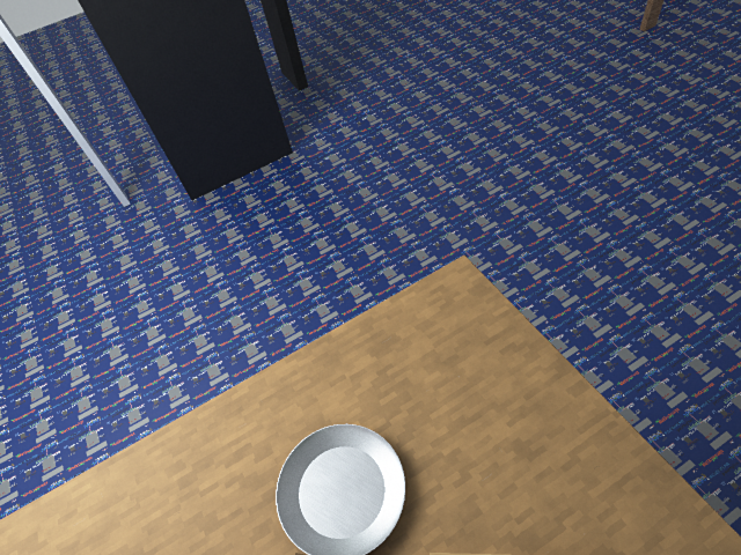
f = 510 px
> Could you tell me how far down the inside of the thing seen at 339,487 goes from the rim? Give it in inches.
0.7
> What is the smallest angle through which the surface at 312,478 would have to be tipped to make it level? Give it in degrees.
0
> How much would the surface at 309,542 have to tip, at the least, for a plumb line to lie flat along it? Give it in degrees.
63
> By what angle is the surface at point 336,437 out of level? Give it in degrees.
26
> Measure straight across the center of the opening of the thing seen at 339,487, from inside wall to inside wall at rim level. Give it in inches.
8.1
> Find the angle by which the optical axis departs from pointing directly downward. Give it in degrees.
38
